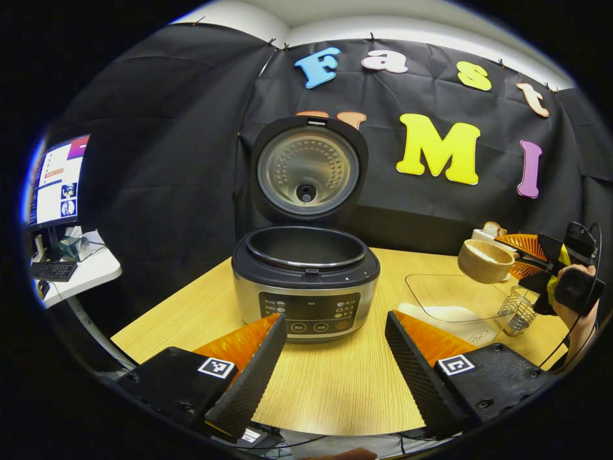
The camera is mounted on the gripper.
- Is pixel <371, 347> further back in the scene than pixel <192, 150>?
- No
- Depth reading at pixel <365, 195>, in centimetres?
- ~71.8cm
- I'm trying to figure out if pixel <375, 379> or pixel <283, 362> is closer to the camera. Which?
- Pixel <375, 379>
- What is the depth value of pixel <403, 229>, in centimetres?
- ~69.1cm
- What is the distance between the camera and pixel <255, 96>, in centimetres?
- ~78.0cm
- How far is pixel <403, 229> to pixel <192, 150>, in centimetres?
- ~92.9cm
